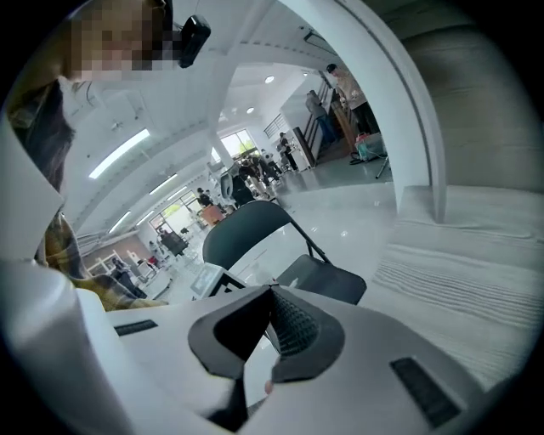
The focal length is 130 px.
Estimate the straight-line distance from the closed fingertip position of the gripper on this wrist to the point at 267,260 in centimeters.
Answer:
149.9

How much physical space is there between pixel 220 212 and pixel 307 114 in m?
4.090

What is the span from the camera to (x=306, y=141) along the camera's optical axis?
11.513 feet

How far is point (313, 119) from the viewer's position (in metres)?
3.350

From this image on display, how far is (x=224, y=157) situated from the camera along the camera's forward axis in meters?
3.229

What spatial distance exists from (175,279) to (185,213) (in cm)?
247.5

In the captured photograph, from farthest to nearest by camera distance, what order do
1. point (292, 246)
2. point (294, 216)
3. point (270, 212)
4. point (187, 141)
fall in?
point (187, 141) > point (294, 216) > point (292, 246) > point (270, 212)

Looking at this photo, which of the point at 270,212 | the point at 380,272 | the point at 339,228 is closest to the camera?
the point at 270,212

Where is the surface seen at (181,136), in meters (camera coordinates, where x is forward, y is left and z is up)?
(2.313, 2.132, 1.964)

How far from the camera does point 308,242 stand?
23.83 inches

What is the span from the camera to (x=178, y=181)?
3.825 meters

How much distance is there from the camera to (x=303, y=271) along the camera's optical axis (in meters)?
0.599

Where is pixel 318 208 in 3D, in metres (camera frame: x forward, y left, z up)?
(1.992, -0.735, 0.185)

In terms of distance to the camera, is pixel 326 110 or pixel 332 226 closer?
pixel 332 226

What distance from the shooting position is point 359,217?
1300mm

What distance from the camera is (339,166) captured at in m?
2.325

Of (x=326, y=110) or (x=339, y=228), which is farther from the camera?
(x=326, y=110)

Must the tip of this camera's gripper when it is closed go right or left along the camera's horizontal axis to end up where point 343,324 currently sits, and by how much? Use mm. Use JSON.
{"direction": "right", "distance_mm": 43}

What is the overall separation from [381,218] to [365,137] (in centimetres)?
149.2

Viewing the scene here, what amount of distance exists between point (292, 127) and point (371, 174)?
3.062 m

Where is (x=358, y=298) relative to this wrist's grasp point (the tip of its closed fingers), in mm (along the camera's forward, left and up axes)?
(240, -297, -213)

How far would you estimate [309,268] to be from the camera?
590mm

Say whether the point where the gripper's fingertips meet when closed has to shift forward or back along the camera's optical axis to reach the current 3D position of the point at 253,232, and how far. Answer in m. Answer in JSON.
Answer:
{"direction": "forward", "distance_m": 0.468}

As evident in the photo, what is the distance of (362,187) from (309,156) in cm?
283.7

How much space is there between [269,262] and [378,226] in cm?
123.1

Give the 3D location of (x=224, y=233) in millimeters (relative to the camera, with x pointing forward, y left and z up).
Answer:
(555, 214, -59)

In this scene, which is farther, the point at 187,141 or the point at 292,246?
the point at 187,141
